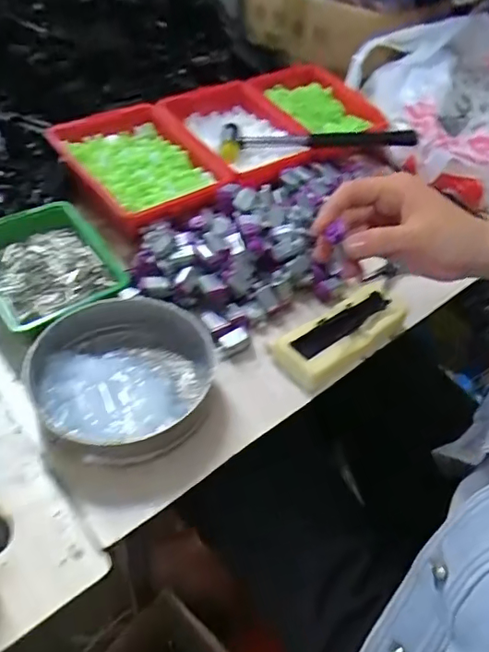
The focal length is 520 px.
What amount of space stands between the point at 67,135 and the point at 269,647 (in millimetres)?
648

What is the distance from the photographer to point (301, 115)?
719 millimetres

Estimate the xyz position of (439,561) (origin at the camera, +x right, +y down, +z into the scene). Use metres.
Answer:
(0.116, 0.140, 0.311)

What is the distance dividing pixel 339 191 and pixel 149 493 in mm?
255

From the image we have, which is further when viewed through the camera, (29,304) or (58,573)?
(29,304)

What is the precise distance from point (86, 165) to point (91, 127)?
0.172 ft

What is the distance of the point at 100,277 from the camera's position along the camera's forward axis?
476 mm

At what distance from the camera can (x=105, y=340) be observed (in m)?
0.464

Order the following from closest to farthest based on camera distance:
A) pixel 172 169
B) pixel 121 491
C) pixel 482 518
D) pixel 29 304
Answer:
1. pixel 482 518
2. pixel 121 491
3. pixel 29 304
4. pixel 172 169

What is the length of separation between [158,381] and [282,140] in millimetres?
381

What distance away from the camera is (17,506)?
358 mm

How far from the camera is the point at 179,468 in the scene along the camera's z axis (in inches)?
14.91

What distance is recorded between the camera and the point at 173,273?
485 millimetres

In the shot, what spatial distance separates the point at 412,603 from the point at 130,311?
0.307 metres

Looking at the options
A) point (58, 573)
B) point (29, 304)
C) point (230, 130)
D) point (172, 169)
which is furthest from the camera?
point (230, 130)

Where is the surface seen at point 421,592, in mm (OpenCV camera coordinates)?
(113, 170, 334)

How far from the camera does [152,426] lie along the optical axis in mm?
395

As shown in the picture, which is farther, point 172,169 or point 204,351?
point 172,169

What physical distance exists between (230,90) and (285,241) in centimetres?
28.0

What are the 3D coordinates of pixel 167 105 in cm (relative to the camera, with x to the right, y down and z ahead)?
(-9.5, -27.0, 64.1)

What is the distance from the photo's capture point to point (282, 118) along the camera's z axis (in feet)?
2.293

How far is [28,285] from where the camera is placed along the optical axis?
45.7 cm

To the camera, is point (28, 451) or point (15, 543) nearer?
point (15, 543)
